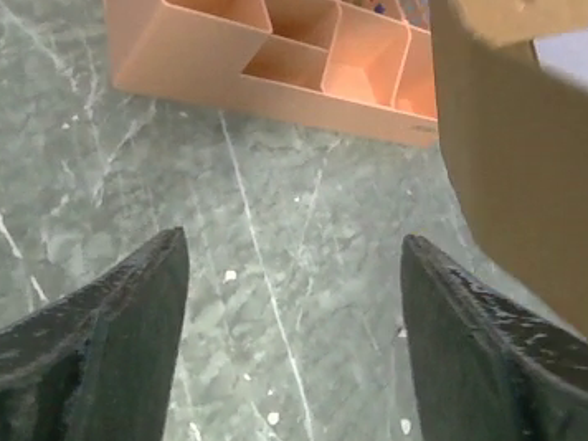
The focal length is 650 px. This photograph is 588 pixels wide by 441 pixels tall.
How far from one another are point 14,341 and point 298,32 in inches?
19.04

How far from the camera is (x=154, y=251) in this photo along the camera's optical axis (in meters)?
0.13

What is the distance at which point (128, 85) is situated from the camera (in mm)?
455

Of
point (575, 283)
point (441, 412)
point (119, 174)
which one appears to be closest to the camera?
point (441, 412)

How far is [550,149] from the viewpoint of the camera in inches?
6.59

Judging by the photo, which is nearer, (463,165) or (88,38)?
(463,165)

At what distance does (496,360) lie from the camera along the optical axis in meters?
0.08

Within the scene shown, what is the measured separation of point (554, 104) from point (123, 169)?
1.054 feet

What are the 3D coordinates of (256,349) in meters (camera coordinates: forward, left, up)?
(0.419, 0.023, -0.081)

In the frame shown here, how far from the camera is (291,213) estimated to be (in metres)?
0.49

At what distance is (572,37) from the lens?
2.429 ft

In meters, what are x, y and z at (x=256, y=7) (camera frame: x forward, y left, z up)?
(0.457, 0.027, 0.154)

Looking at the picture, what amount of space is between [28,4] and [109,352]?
1.411 ft

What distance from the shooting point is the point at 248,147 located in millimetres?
503

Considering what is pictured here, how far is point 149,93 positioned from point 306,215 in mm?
149

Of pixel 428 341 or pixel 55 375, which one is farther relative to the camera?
pixel 428 341

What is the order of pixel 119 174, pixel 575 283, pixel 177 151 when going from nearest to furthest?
pixel 575 283 → pixel 119 174 → pixel 177 151

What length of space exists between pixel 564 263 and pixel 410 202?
1.321 ft

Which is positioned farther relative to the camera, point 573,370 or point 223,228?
point 223,228

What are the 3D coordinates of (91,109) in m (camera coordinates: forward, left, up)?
(0.437, 0.138, 0.076)

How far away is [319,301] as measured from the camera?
46.7cm

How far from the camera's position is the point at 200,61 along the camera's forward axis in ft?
1.48
